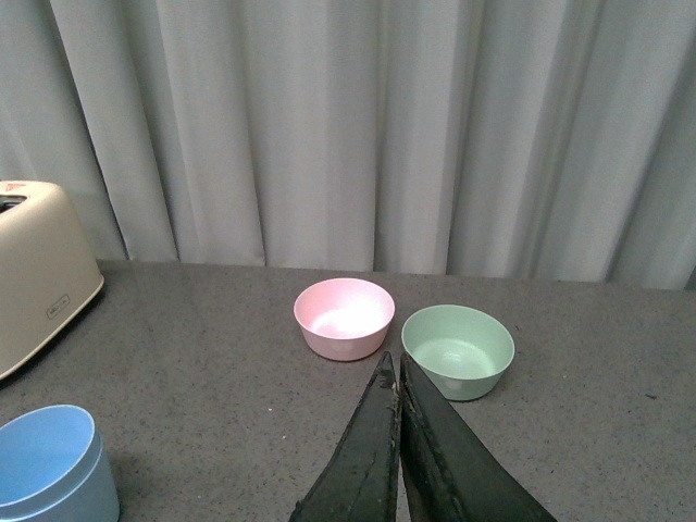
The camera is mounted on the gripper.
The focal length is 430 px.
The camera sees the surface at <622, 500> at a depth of 357 mm.
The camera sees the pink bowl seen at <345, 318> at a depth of 563 mm.
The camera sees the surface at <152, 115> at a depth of 586 mm.
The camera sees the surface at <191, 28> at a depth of 495 mm.
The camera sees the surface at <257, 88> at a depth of 554 mm.
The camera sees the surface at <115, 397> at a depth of 456 mm.
